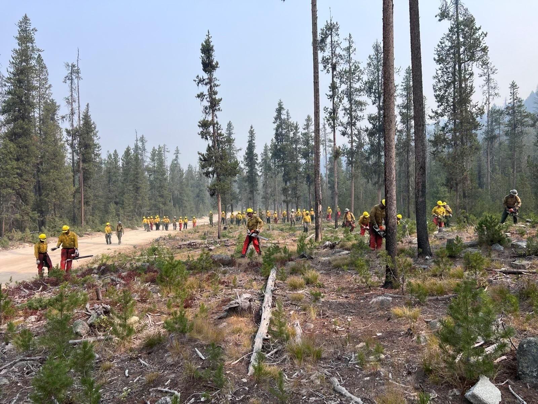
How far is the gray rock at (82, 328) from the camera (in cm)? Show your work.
Edge pixels: (81, 319), (81, 336)
Real size ~ 29.7 cm
Apparent size = 336 - 319 = 17 px
Focal length ~ 290 px
Depth = focal length * real size / apparent size = 290 * 29.7 / 17 = 506.6 cm
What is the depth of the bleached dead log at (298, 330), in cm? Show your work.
Edge pixels: (297, 319), (299, 344)
Real size ~ 37.7 cm
Apparent size = sqrt((299 - 297)**2 + (344 - 319)**2) = 25 px
Depth = focal length * real size / apparent size = 290 * 37.7 / 25 = 437.3 cm
